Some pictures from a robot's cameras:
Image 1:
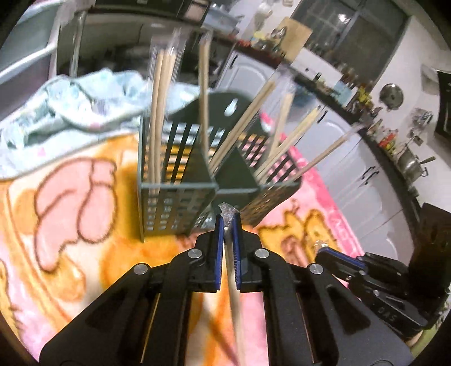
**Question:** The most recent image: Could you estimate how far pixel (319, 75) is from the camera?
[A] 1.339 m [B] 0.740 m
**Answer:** A

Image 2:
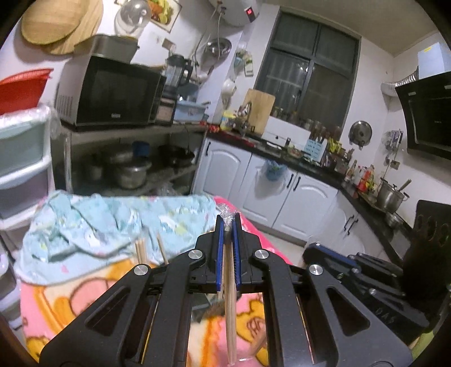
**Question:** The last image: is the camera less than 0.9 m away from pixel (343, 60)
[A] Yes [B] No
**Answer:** B

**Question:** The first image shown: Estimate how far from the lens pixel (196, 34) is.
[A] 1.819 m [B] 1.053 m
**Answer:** B

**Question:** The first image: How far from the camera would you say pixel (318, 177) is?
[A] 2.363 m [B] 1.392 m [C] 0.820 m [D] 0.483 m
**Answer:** D

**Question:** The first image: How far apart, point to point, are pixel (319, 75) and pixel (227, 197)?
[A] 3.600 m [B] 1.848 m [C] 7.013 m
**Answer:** B

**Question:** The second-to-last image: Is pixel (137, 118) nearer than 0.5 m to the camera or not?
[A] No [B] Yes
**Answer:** B

